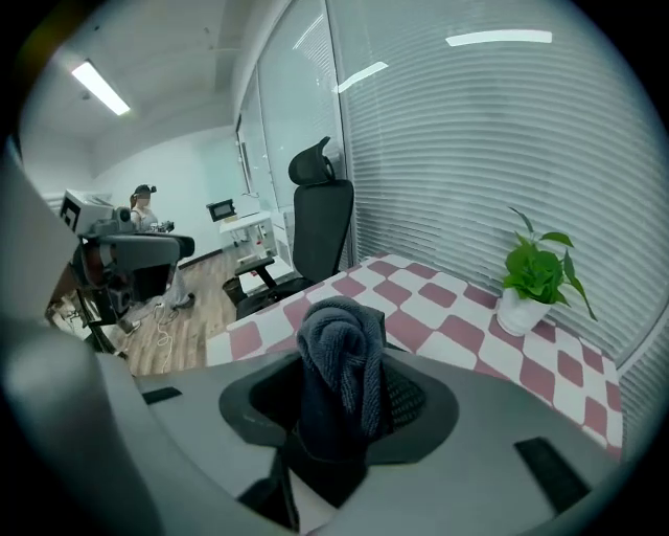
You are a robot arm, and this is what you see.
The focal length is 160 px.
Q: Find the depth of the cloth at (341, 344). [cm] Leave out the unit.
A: 8.2
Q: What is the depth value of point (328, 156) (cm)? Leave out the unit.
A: 63.2
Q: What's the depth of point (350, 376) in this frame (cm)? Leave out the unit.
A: 8.0
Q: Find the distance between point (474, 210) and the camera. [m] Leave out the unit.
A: 0.311
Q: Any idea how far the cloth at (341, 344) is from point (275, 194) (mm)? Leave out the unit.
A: 1652
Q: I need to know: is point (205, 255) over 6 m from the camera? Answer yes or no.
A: no
